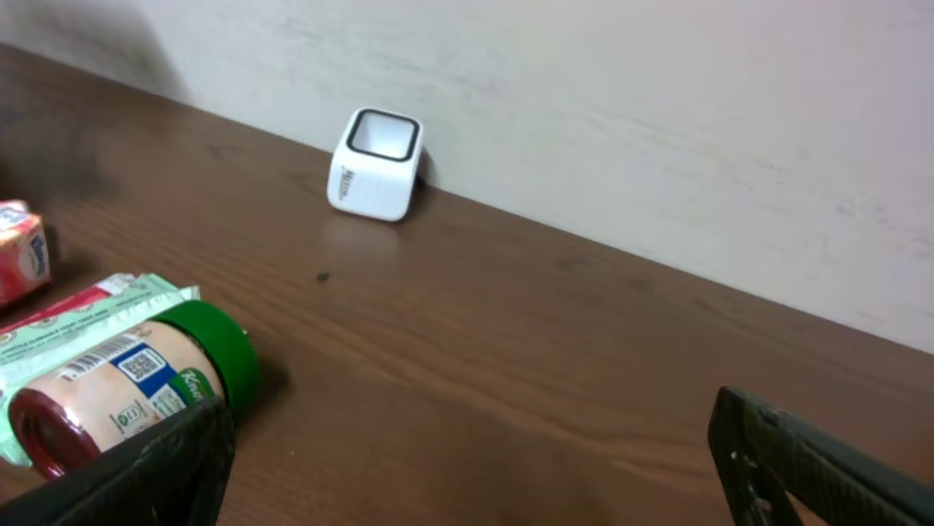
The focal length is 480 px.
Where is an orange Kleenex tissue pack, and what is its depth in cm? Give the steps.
Location: (24, 246)
Opposite edges: (25, 205), (25, 292)
Apparent size = 292 - 205 = 87 px
Actual size ≈ 5.6 cm
Depth = focal length × actual size / apparent size = 480 × 5.6 / 87 = 30.9 cm
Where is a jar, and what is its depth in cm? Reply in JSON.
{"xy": [180, 360], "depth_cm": 22.1}
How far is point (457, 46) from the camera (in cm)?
53.3
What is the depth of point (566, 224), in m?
0.60
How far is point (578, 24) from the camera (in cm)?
49.6
